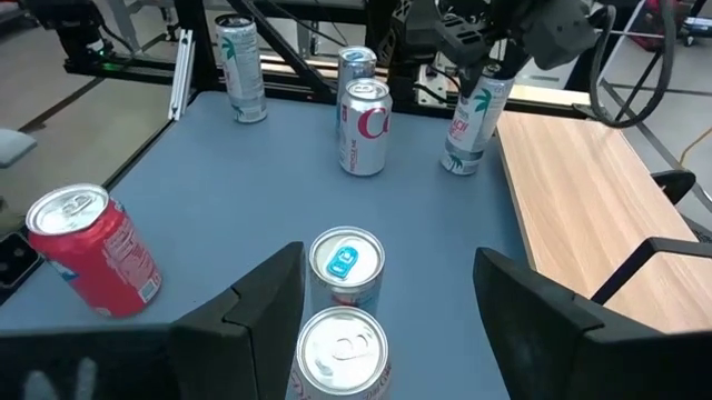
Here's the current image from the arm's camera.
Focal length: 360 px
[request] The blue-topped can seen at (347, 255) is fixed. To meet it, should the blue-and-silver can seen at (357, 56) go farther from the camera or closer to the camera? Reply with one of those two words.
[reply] closer
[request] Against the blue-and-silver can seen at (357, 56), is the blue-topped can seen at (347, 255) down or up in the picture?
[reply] down
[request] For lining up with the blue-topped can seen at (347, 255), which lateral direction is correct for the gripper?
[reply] left
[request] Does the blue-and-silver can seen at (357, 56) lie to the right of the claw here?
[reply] nope
